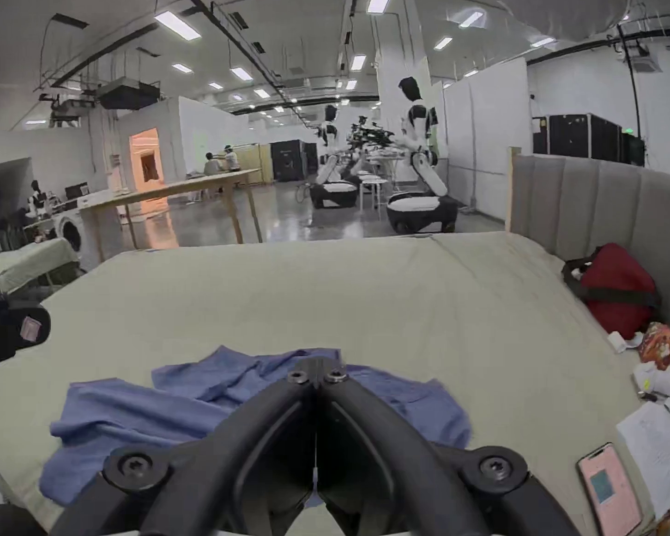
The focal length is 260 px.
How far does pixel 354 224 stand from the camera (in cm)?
306.1

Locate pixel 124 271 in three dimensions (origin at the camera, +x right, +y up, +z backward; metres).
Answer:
(-0.915, -0.031, -0.899)

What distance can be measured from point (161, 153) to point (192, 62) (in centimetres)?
339.3

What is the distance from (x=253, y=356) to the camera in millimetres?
459

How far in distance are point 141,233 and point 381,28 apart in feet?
21.607

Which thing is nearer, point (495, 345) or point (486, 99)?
point (495, 345)

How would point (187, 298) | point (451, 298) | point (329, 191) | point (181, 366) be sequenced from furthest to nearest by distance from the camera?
1. point (329, 191)
2. point (187, 298)
3. point (451, 298)
4. point (181, 366)

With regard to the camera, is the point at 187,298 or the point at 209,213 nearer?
the point at 187,298

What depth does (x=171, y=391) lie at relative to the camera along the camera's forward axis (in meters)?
0.351

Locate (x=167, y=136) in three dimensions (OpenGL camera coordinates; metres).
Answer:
(-4.467, 3.477, -5.468)

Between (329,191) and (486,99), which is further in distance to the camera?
(329,191)

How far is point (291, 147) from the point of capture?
284.14 inches

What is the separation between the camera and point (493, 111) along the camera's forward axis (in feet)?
7.231

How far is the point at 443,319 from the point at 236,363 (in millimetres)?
419

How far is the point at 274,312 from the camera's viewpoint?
0.598 meters

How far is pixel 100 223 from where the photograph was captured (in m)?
1.906

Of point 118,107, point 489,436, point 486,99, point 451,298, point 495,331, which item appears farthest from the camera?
point 118,107

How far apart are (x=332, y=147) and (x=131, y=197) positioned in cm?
270.8

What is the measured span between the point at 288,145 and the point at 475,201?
5986 mm

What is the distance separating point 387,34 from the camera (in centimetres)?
416.2

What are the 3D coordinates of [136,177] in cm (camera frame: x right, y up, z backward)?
(-574.8, 254.4, -584.8)

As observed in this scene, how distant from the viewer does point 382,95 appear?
4866 mm

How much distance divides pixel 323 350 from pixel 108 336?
1.818 feet
